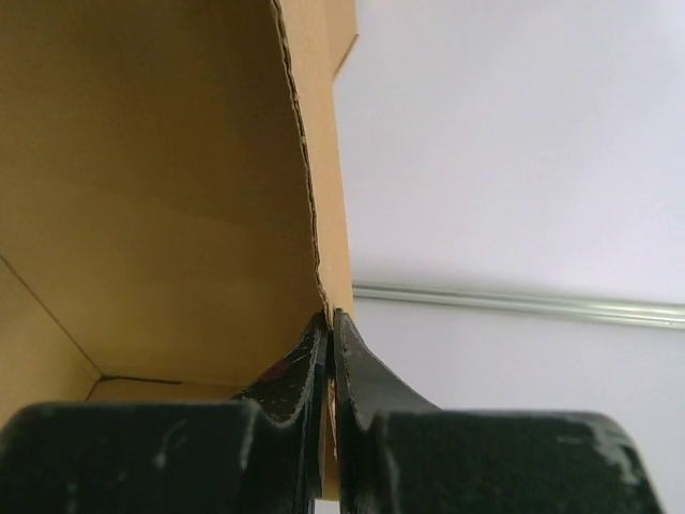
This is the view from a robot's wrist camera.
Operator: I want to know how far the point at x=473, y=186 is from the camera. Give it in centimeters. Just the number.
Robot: 64.5
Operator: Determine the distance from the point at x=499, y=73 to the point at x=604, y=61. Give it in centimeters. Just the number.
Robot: 11.5
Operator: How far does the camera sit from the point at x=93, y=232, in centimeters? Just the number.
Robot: 21.3
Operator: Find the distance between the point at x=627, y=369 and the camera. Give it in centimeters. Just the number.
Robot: 68.2
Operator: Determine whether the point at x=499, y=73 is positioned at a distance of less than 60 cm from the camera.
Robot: yes
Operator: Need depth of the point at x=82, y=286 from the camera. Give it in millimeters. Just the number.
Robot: 238
